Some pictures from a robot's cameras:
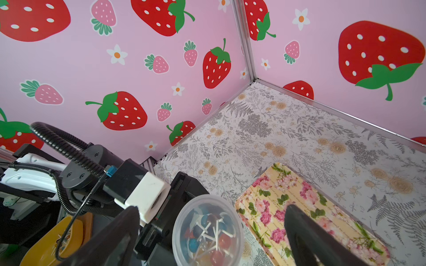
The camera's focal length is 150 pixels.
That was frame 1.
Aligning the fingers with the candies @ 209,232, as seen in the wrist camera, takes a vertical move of 82 mm down.
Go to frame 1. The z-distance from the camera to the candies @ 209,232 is 167 mm.
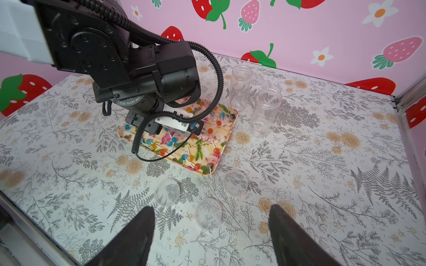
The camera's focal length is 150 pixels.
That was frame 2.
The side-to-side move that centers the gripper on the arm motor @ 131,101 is 112 mm to the left.
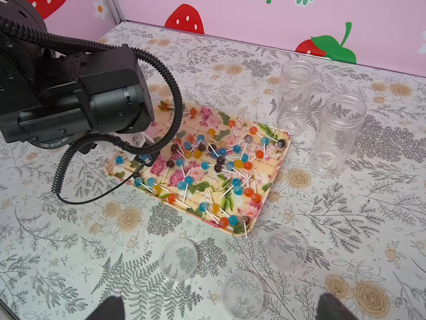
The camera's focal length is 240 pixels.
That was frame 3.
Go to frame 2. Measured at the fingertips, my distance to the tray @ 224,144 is 304 mm.
